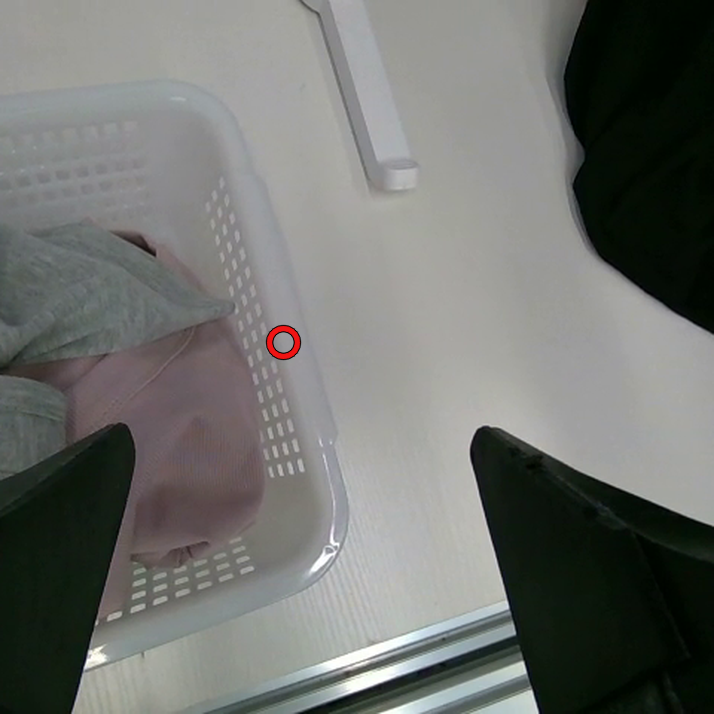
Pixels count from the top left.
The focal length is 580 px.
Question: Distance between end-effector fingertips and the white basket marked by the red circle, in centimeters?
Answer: 14.0 centimetres

